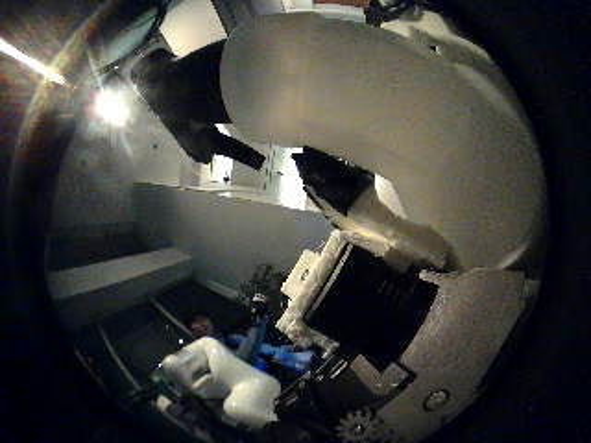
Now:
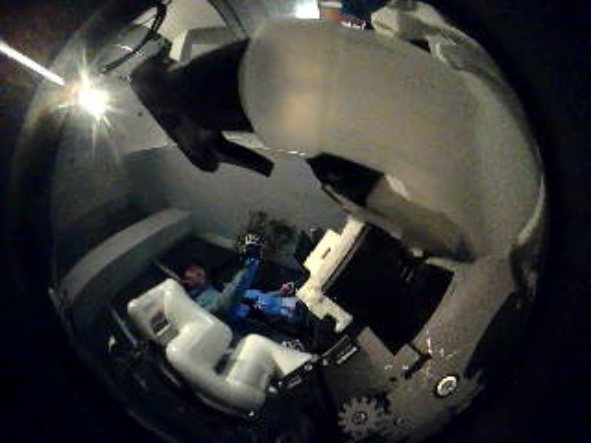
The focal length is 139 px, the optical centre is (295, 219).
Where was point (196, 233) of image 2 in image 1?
[196, 278]
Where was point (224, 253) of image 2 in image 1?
[225, 304]
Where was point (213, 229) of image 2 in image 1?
[214, 276]
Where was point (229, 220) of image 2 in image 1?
[231, 267]
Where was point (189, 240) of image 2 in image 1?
[188, 284]
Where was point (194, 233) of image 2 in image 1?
[194, 277]
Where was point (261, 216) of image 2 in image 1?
[266, 270]
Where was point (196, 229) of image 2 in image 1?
[196, 274]
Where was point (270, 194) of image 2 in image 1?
[277, 248]
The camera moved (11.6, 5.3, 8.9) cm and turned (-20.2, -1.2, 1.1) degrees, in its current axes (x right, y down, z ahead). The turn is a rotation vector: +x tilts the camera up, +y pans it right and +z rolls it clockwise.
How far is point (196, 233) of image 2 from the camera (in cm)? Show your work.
Match in image 1: (196, 278)
Lens distortion: too large to triangulate
Depth ≈ 243.3 cm
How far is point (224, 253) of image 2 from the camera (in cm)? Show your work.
Match in image 1: (225, 304)
Lens distortion: too large to triangulate
Depth ≈ 225.4 cm
